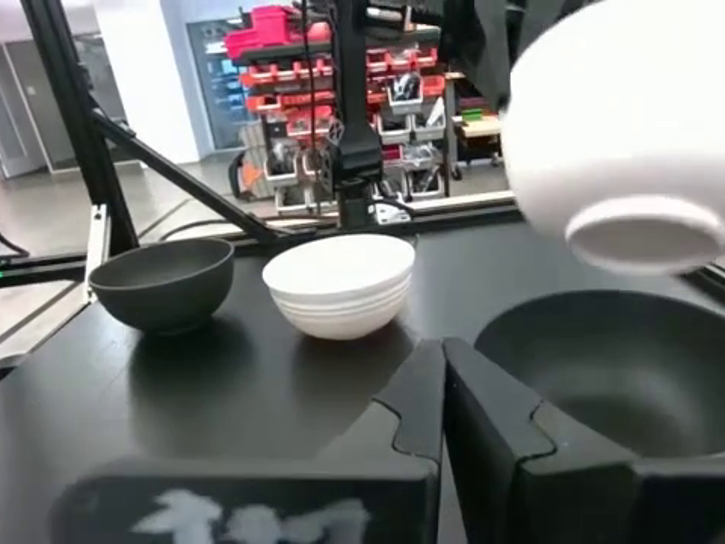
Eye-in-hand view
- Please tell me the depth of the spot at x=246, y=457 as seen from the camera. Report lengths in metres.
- Its depth is about 0.332 metres.
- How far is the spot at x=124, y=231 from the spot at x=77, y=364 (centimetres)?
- Close to 26.4 centimetres.
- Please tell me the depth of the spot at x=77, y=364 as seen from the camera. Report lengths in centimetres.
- Roughly 48.3 centimetres.
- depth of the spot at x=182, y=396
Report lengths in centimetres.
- 40.7 centimetres, roughly.
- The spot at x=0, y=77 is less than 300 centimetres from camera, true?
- no
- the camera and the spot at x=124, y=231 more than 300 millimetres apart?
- yes
